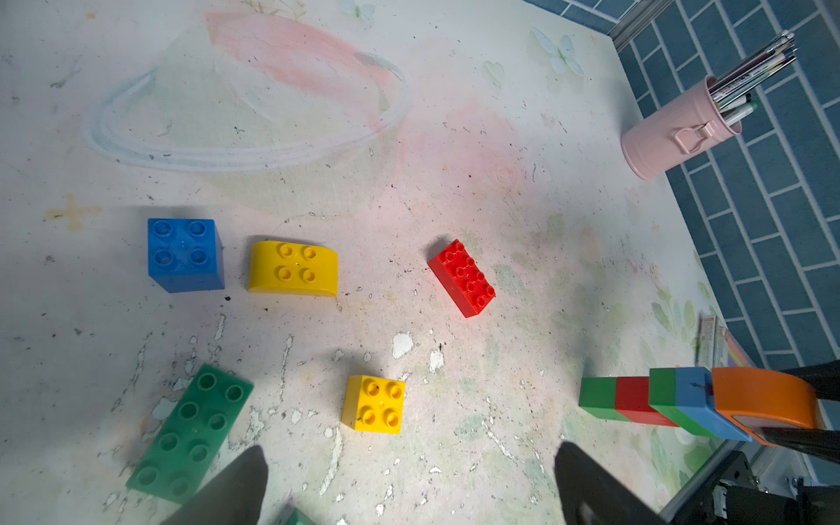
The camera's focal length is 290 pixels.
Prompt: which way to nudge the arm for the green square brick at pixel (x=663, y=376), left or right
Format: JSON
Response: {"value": "right"}

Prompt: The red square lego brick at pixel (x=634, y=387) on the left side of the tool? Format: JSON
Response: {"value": false}

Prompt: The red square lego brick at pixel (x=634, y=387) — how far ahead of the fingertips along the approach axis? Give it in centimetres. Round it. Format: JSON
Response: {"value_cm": 14}

